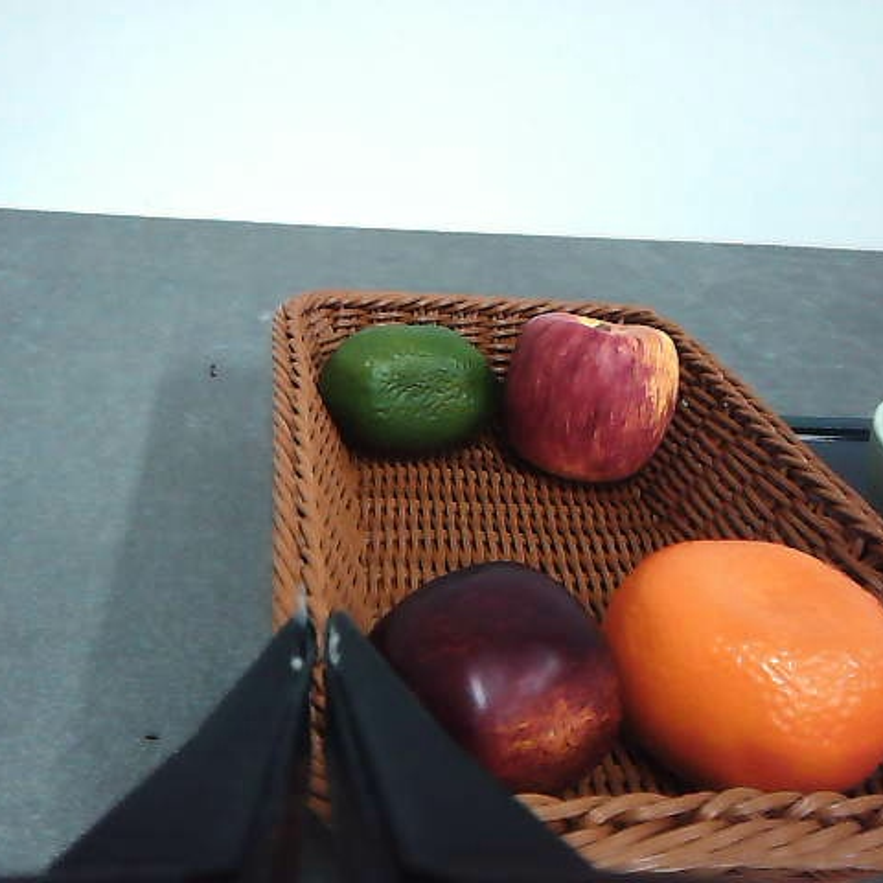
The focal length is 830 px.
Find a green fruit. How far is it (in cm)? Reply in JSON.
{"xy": [405, 387], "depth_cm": 35.5}
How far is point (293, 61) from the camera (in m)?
0.658
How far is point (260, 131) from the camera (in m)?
0.685
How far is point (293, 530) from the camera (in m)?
0.248
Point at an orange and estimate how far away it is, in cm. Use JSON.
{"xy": [749, 648], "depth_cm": 21.3}
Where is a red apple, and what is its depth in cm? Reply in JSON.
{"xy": [589, 381], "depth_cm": 33.8}
